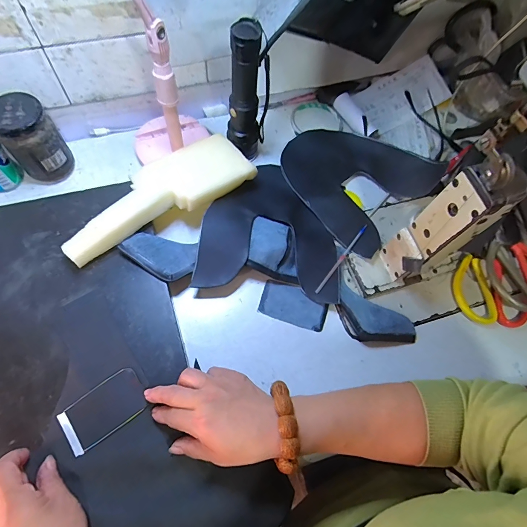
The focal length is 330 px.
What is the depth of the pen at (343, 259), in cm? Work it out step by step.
Edge pixels: (366, 226), (315, 293)
Real size across the line of sight ≈ 11.3 cm
Size in the image = √((366 - 315)² + (293 - 226)²) = 84 px
Depth = focal length × real size / size in the image = 330 × 11.3 / 84 = 44.4 cm
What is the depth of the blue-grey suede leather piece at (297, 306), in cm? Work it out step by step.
Edge pixels: (261, 294), (326, 316)
Real size across the line of sight ≈ 8.8 cm
Size in the image = √((326 - 261)² + (316 - 294)²) = 69 px
Depth = focal length × real size / size in the image = 330 × 8.8 / 69 = 42.1 cm
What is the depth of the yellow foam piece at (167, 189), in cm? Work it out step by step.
Edge pixels: (61, 249), (245, 157)
Real size across the line of sight ≈ 27.0 cm
Size in the image = √((245 - 61)² + (249 - 157)²) = 206 px
Depth = focal length × real size / size in the image = 330 × 27.0 / 206 = 43.3 cm
